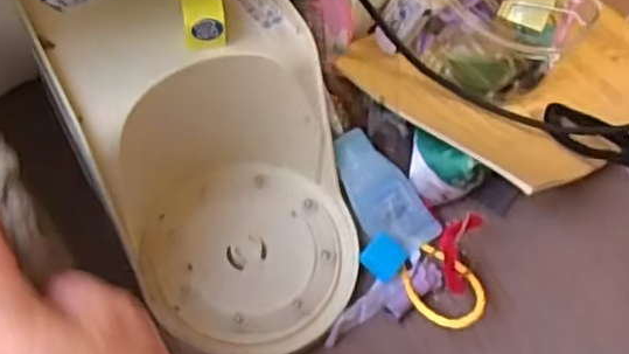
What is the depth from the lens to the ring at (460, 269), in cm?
42.0
